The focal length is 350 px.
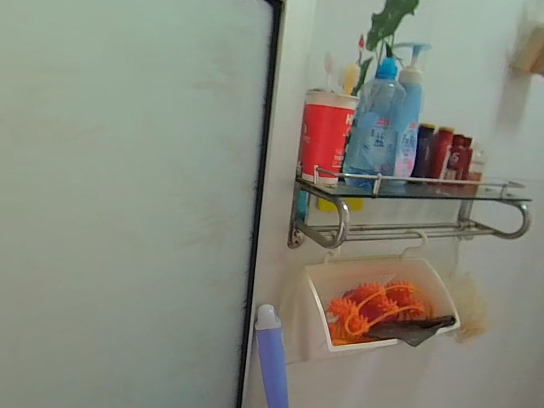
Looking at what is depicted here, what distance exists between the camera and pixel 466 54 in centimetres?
90.8

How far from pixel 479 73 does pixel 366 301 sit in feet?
2.101

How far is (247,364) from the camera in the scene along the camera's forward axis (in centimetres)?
55.3

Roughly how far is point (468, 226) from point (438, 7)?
2.226 feet

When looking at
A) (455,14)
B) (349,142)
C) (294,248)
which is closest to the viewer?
(349,142)

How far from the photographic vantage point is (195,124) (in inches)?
16.31

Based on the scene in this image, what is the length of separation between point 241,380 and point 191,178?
0.345 metres

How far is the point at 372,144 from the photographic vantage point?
546 mm

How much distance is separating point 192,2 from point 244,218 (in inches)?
10.41

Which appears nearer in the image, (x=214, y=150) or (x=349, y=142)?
(x=214, y=150)

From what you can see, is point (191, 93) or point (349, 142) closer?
point (191, 93)

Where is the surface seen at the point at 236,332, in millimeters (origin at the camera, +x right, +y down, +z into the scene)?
(-54, 199, 538)

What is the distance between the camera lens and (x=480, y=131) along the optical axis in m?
0.872

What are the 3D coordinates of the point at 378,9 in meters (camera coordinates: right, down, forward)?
(0.178, -0.324, 0.582)

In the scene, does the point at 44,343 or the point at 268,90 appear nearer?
the point at 44,343

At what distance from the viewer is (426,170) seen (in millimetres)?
683

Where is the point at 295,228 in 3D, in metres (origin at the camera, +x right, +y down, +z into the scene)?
(0.042, 0.043, 0.615)

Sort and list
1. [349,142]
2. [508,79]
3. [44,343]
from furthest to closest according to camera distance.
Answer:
[508,79] → [349,142] → [44,343]

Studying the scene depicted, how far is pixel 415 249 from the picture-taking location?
67.1 centimetres

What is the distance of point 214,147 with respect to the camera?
43.7 centimetres

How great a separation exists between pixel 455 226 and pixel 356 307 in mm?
350

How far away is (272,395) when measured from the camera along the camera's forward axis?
0.523m

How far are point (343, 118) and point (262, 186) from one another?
160 millimetres
